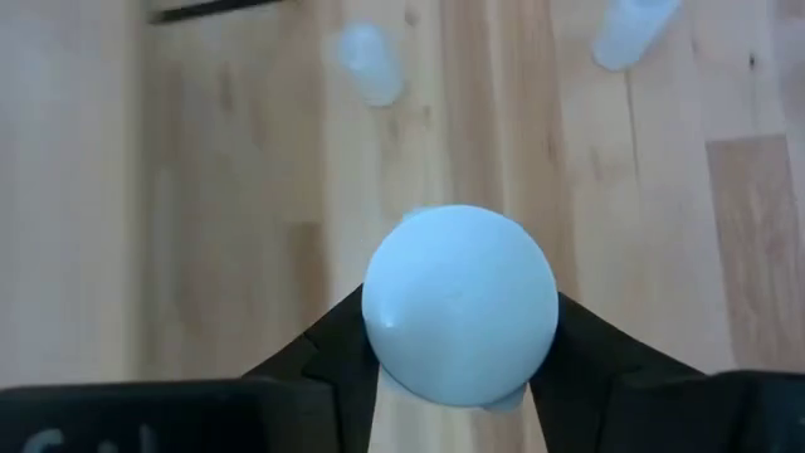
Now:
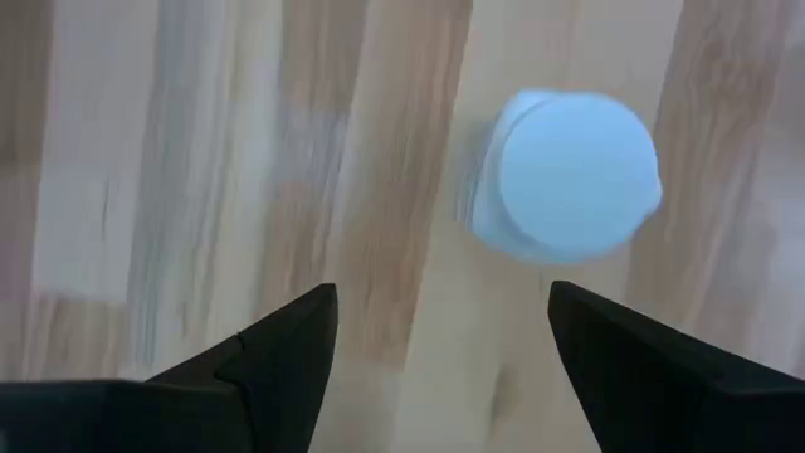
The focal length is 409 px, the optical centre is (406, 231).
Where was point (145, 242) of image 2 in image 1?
out of view
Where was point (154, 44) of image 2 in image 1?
[397, 426]
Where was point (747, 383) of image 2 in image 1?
on the gripper
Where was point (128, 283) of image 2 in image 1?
out of view
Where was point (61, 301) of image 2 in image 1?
out of view
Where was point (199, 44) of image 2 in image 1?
[424, 421]
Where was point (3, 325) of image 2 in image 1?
out of view
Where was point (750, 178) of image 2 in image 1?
out of view
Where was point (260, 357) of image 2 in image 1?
on the gripper
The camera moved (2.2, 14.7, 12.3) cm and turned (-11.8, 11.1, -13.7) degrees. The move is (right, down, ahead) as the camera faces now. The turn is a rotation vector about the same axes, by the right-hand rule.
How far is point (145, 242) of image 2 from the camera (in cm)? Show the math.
In image 1: out of view, so can't triangulate
Depth by eye ~ 18.4 cm
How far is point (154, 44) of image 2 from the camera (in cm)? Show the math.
In image 1: (397, 426)
Lens distortion: small
Corrected for the turn = (397, 426) rotated by (11.8, -11.1, 13.7) degrees = (285, 319)
Shift in y = 319 - 44 = 275 px
Pixels from centre = 319 - 231 = 88 px
Depth = (focal length * move down - pixels from centre * move ahead) / shift = (409 * 14.7 - 88 * 12.3) / 275 = (6012.3 - 1082.4) / 275 = 4929.9 / 275 = 17.9 cm
